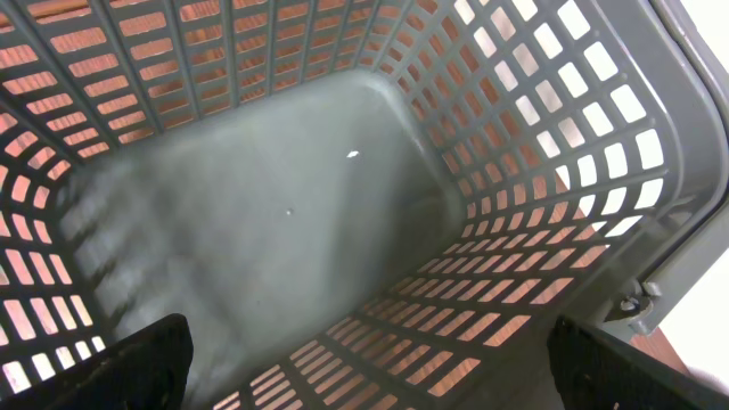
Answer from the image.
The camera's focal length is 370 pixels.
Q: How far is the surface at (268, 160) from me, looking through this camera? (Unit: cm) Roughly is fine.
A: 36 cm
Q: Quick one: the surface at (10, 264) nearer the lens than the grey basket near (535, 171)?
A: yes
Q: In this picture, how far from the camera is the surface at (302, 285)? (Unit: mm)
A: 343 mm
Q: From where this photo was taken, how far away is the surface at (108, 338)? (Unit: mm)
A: 285 mm
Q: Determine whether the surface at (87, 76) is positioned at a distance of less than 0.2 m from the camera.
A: no
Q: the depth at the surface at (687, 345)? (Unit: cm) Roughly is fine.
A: 49 cm
